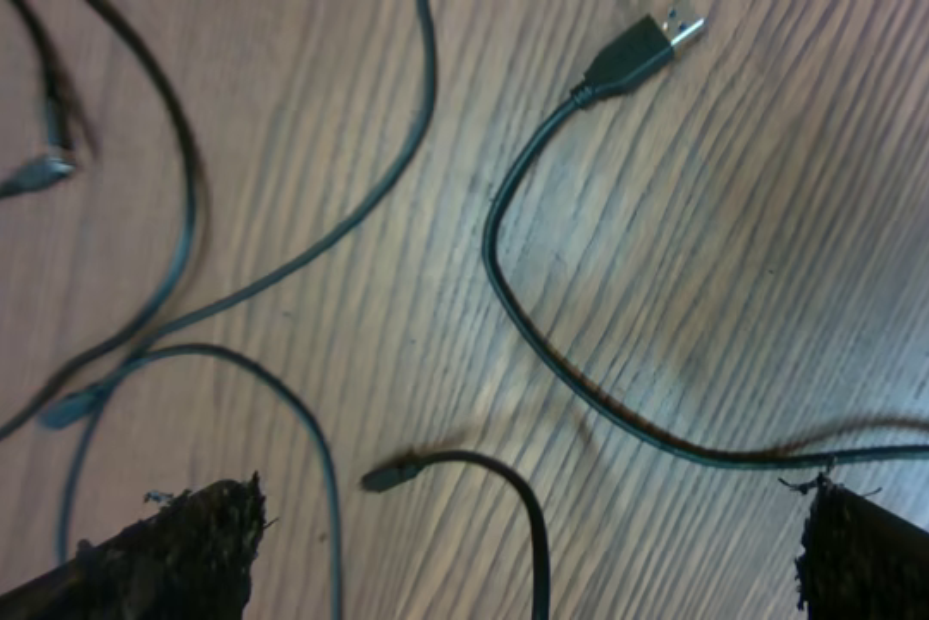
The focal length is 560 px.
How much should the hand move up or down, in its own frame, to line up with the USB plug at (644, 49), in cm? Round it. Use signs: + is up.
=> 7
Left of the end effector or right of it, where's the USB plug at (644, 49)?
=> right
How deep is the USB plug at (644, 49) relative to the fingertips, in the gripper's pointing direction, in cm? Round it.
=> 13
